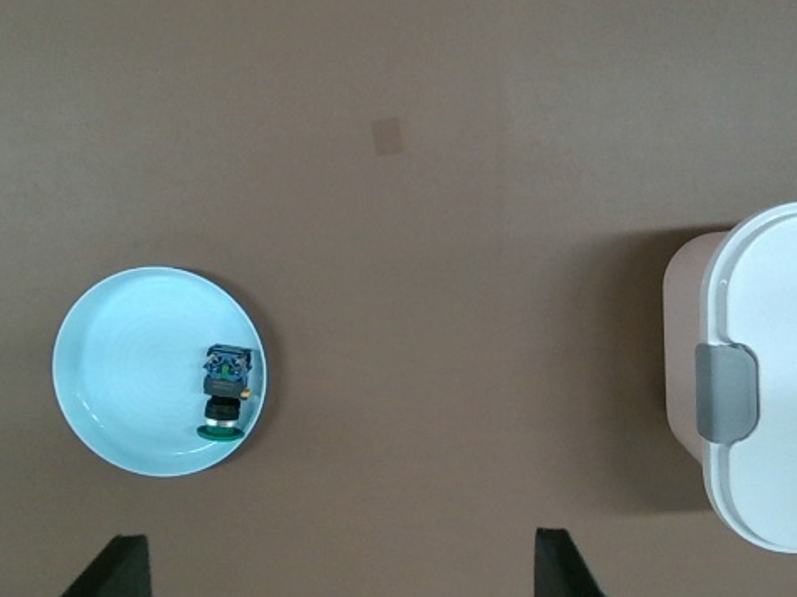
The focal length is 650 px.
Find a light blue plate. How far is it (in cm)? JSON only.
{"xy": [137, 335], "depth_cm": 57.2}
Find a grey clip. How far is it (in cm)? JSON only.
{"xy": [727, 369], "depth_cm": 41.5}
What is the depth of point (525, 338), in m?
0.570
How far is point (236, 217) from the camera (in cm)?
56.0
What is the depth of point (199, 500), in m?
0.589
